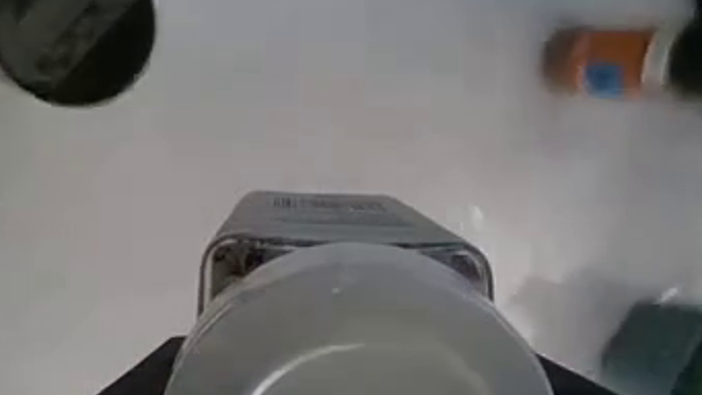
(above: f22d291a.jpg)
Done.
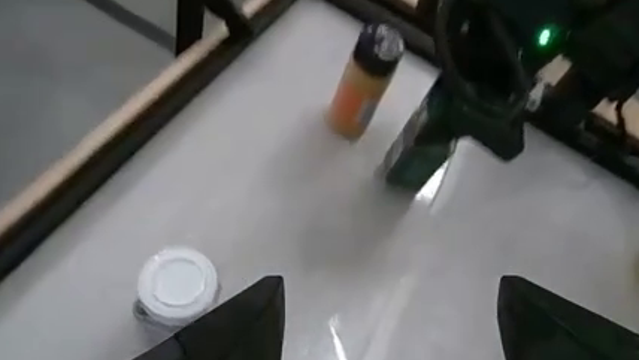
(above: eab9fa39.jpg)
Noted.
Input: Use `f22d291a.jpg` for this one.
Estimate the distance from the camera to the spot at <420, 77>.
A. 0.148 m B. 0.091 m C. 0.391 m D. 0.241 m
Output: C. 0.391 m
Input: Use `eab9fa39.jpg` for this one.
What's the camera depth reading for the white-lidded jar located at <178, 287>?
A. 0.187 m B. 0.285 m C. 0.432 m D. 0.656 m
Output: B. 0.285 m
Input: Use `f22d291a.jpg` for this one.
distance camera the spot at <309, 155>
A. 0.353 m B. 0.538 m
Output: A. 0.353 m
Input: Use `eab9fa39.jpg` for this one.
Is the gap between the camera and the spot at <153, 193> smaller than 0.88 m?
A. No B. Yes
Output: B. Yes
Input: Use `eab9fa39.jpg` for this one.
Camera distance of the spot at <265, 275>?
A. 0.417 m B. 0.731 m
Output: A. 0.417 m
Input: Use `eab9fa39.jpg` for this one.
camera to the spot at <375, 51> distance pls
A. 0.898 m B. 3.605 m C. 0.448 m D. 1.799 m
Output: C. 0.448 m
